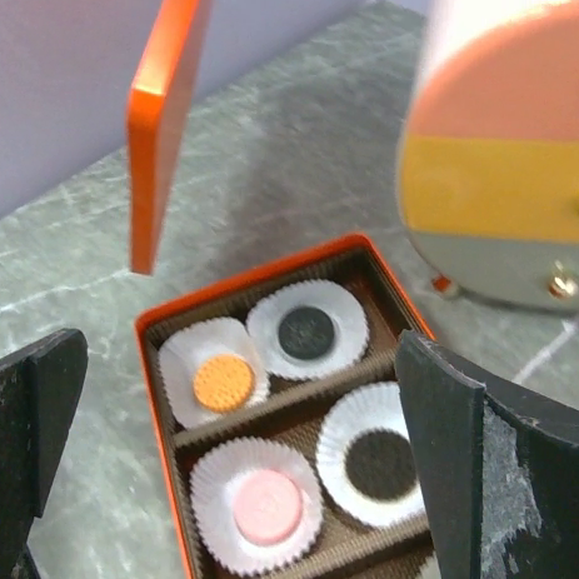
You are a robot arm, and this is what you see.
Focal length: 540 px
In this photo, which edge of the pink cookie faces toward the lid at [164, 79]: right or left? left
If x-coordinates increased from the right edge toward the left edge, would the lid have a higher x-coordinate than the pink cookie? yes
